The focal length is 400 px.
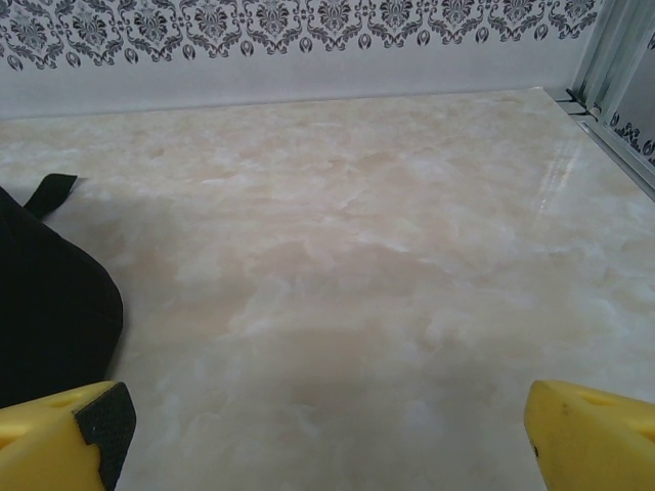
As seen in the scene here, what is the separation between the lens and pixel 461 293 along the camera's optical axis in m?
0.226

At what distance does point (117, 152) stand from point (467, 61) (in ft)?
1.175

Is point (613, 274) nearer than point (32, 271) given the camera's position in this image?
No

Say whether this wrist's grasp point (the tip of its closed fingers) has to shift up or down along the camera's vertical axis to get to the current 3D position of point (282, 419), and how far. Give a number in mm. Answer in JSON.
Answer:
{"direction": "down", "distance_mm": 41}

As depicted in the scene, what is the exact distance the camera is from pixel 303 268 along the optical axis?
0.802 feet

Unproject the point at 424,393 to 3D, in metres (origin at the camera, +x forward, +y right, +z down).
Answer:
(0.185, 0.045, 0.066)

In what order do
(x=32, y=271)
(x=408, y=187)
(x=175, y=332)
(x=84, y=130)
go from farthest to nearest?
(x=84, y=130), (x=408, y=187), (x=175, y=332), (x=32, y=271)

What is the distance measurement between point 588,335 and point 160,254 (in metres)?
0.251

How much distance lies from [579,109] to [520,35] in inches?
3.88

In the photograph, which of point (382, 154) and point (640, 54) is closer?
point (382, 154)

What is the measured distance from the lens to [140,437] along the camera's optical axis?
0.176m

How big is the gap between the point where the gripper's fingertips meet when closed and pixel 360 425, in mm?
94

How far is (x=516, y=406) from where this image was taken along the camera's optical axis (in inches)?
7.05

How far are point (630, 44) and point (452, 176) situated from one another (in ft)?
0.850

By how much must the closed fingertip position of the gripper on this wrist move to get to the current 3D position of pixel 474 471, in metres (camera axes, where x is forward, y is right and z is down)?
(0.068, 0.059, 0.054)

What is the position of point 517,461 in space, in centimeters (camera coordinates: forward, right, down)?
(16.3, 7.7, 8.7)

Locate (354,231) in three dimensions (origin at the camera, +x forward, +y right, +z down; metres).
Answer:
(0.266, 0.018, -0.012)

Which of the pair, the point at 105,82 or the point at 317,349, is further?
the point at 105,82

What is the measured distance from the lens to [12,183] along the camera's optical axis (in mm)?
325

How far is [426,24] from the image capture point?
1.300 ft

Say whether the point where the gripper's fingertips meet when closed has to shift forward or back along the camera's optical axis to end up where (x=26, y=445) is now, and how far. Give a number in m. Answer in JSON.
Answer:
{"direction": "back", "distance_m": 0.029}

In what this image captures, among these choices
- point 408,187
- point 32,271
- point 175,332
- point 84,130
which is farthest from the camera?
point 84,130

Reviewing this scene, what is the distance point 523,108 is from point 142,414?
0.394m

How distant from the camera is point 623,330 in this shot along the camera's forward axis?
204 millimetres

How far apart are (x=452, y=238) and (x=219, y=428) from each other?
17.4 cm

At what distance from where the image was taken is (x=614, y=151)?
0.362m

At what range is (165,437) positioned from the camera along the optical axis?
17.6 cm
